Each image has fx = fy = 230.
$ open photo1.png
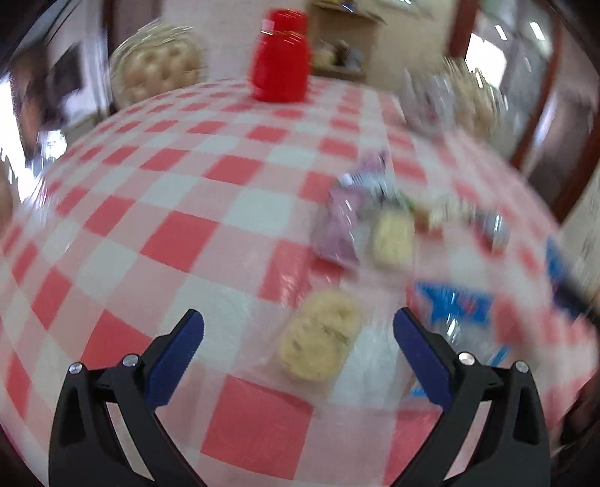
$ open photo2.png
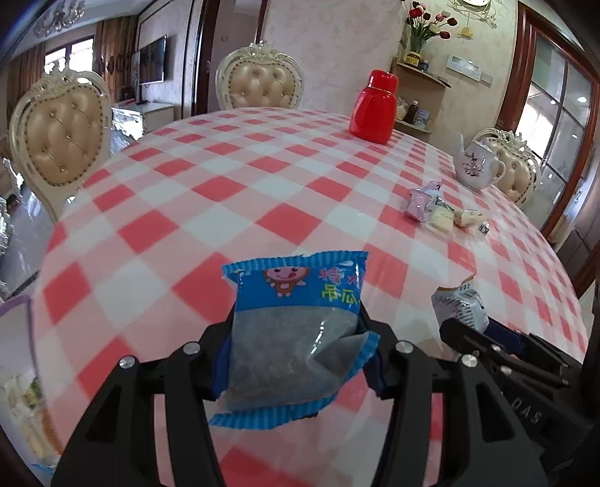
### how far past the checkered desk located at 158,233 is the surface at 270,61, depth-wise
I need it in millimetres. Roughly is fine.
808

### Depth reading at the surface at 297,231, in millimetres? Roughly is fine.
247

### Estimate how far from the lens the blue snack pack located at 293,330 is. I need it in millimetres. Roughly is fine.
88

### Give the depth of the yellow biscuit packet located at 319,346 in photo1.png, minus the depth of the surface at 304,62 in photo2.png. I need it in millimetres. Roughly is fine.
-1076

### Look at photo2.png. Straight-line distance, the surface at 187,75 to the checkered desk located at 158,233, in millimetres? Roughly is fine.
2808

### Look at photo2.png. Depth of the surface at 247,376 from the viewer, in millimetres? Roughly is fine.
81

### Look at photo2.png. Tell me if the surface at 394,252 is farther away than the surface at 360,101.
No.

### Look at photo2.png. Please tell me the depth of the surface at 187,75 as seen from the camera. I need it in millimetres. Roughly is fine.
1879

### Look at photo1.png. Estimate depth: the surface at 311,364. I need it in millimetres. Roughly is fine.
116

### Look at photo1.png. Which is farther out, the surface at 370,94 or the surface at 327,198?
surface at 370,94

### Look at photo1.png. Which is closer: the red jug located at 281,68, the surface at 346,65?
red jug located at 281,68

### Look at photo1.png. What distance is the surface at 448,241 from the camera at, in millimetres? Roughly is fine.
216

